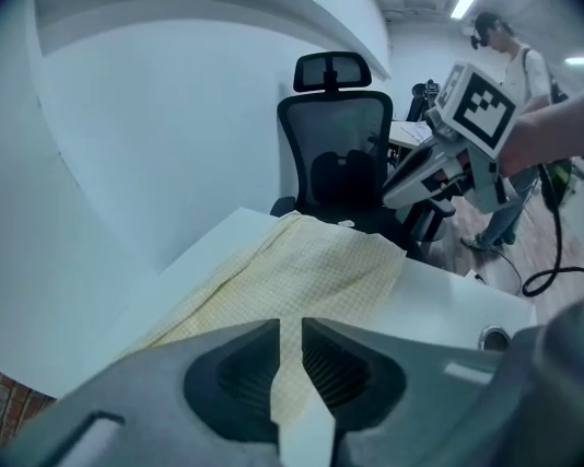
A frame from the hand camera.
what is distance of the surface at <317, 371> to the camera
0.09 meters
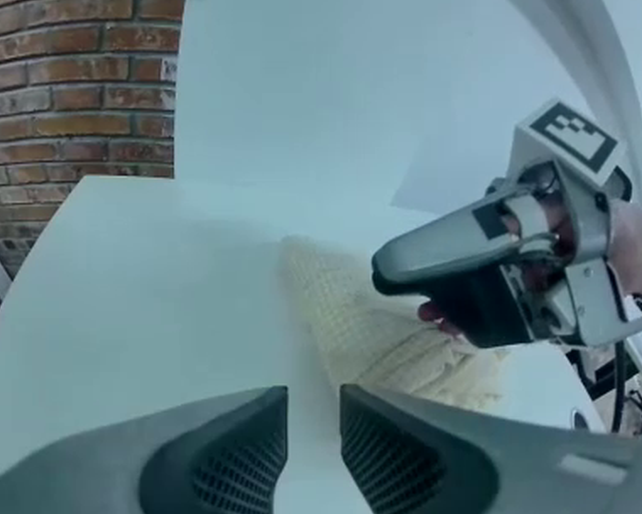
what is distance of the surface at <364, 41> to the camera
0.28 meters
